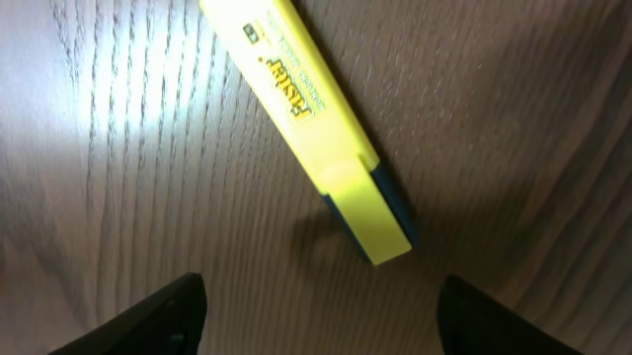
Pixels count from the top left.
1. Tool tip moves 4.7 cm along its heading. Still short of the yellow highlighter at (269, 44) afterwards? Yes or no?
no
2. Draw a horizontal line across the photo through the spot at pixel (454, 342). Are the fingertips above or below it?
above
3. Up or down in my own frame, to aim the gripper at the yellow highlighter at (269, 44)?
up
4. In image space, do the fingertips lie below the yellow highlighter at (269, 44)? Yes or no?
yes
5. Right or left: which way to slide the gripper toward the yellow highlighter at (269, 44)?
left
